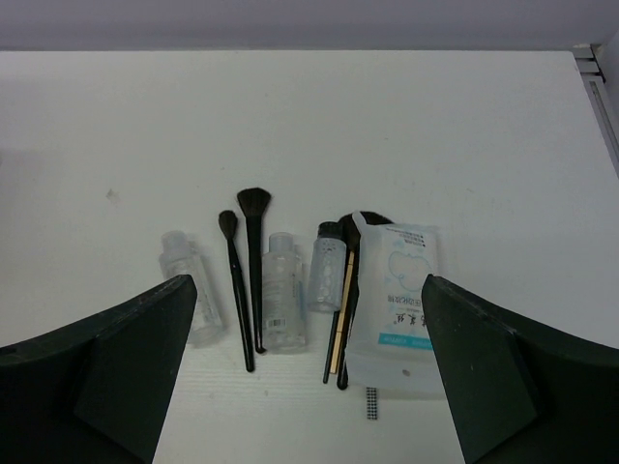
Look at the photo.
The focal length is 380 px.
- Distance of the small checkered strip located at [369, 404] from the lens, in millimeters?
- The depth is 353 millimeters.
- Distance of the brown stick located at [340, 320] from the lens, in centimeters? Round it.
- 38 centimeters from the camera.
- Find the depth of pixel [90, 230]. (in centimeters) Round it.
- 45 centimeters from the camera.
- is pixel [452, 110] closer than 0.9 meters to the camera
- yes
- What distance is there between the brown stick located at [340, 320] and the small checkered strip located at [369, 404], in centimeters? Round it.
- Straight line: 8 centimeters.
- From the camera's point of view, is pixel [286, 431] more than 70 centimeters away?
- no
